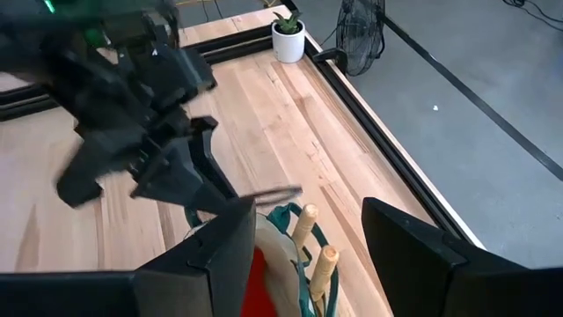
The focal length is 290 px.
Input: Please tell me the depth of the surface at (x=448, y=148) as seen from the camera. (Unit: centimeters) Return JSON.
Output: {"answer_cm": 158.2}
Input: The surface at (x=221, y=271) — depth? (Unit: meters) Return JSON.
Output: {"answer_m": 0.065}
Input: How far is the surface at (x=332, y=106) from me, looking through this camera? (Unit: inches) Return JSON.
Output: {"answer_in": 23.8}
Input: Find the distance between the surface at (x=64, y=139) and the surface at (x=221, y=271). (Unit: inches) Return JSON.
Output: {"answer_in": 26.0}
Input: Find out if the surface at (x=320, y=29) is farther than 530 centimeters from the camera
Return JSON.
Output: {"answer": false}
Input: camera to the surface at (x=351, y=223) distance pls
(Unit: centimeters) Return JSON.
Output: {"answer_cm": 45.9}
